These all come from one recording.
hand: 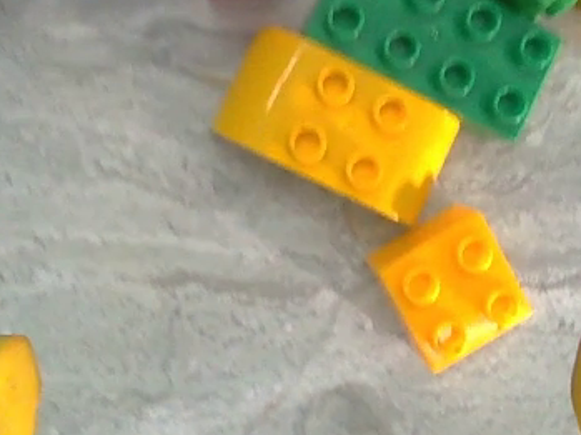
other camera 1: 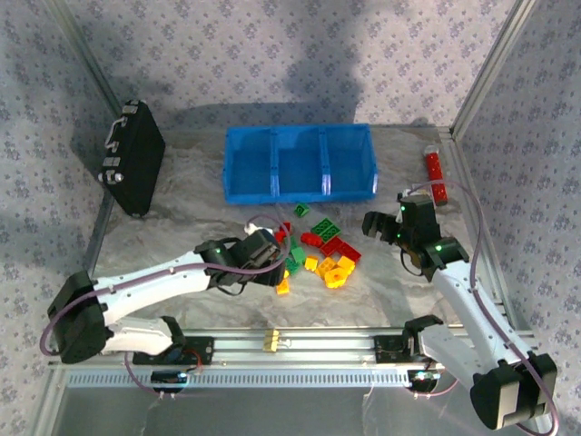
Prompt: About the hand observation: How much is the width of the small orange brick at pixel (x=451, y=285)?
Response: 3.2 cm.

